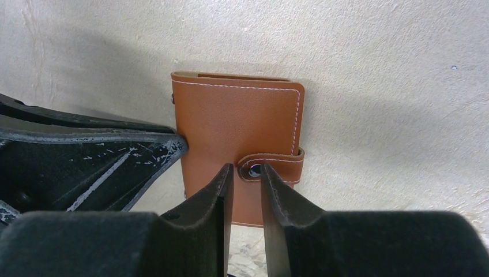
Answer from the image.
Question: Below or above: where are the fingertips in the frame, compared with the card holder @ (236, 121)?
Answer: below

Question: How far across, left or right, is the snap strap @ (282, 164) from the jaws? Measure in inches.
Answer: 1 in to the right

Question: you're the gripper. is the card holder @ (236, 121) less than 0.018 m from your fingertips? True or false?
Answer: false

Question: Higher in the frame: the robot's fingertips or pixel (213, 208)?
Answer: the robot's fingertips

